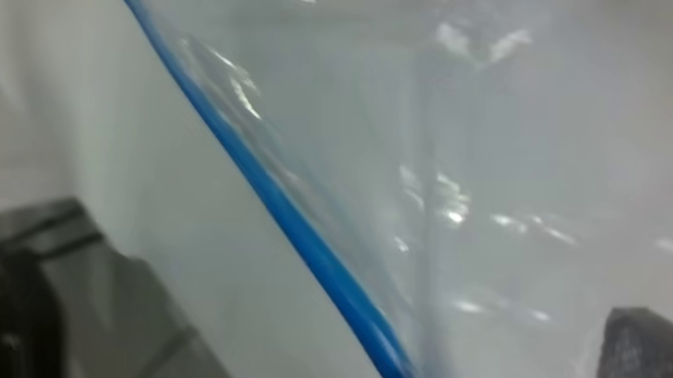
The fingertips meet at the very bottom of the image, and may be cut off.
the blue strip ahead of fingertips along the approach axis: 15 centimetres.
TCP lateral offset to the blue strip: 4 centimetres right.
